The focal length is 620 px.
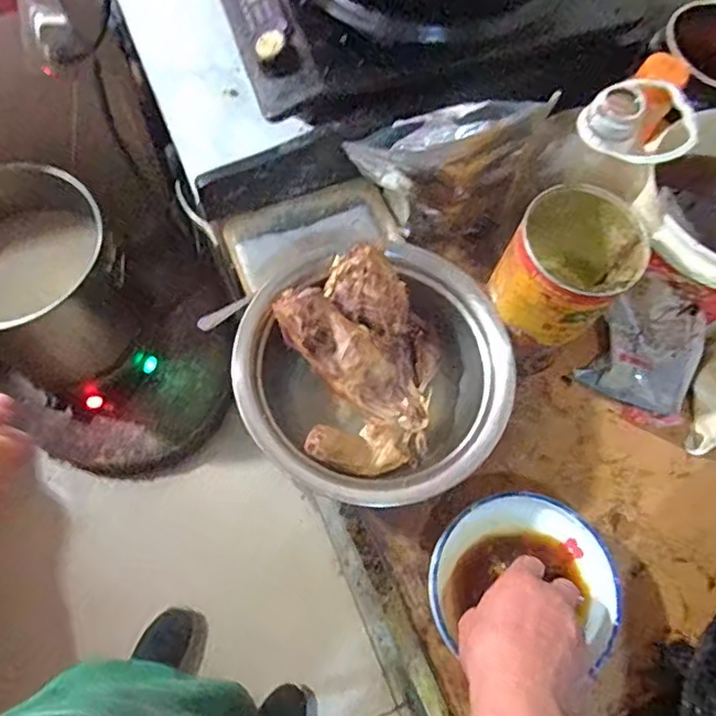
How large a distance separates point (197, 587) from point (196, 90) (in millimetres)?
1121

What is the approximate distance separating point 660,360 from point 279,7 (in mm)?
516

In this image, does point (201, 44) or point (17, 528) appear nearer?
point (201, 44)

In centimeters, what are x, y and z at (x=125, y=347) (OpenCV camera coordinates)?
(-50.2, -2.3, 132.9)

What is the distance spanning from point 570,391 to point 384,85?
14.03 inches

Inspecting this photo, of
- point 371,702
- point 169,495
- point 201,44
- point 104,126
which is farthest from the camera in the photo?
point 169,495

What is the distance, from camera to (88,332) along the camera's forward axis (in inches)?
51.01

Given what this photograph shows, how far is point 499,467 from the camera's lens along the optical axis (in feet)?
2.01

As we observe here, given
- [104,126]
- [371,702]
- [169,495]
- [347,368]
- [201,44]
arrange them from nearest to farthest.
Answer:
[347,368]
[201,44]
[104,126]
[371,702]
[169,495]

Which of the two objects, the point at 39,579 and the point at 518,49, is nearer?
the point at 518,49

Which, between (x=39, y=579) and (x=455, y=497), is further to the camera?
(x=39, y=579)

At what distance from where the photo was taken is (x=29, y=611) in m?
1.32

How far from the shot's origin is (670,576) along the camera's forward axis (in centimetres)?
57.9

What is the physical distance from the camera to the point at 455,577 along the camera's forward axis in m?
0.56

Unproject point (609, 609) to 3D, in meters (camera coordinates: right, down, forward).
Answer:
(0.219, 0.219, 0.537)

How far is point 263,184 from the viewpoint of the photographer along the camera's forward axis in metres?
0.60

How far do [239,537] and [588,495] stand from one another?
3.362ft

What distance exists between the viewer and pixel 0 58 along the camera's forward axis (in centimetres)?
101.8

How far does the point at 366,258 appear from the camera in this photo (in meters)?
0.56

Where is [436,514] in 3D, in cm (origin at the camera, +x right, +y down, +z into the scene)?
(7.5, 14.9, 58.5)

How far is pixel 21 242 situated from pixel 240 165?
79.8cm

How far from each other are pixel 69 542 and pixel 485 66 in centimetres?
128.1

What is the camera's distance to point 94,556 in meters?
1.38
